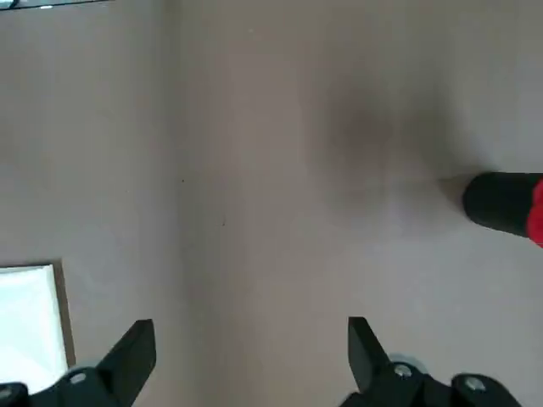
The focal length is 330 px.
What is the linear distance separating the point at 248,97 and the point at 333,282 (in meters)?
0.354

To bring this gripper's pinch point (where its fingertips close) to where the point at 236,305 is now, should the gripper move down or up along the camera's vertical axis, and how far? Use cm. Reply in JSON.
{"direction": "down", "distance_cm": 12.6}

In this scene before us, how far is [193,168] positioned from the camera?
1.836 feet

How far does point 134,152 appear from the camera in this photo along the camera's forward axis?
556 mm

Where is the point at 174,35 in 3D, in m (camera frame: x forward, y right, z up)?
(0.536, -0.162, 0.280)

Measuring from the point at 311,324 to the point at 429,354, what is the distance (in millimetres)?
225

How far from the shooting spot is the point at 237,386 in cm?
60.4

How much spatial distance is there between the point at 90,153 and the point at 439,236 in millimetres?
620

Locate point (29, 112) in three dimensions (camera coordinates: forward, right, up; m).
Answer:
(0.549, -0.410, 0.156)

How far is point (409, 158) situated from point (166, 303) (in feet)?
1.623

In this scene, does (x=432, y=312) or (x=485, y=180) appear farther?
(x=432, y=312)

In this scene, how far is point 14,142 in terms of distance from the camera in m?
0.554

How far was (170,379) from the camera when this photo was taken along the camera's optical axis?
601 mm

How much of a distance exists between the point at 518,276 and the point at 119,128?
0.746 metres

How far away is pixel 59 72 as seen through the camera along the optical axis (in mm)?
542

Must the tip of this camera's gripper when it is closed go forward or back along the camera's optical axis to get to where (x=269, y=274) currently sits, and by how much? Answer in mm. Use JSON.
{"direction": "forward", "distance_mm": 425}

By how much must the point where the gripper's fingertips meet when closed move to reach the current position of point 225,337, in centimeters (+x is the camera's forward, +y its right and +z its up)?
(43.7, -7.7, -18.5)

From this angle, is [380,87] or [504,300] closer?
[380,87]

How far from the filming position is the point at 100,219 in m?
0.569

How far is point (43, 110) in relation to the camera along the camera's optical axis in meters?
0.548

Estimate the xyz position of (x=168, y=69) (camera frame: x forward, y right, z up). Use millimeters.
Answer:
(542, -173, 224)

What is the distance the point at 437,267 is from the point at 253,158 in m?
0.377

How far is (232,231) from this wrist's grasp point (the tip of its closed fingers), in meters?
0.421

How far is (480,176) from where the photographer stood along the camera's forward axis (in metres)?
0.555

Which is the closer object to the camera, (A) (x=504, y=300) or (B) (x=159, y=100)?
(B) (x=159, y=100)
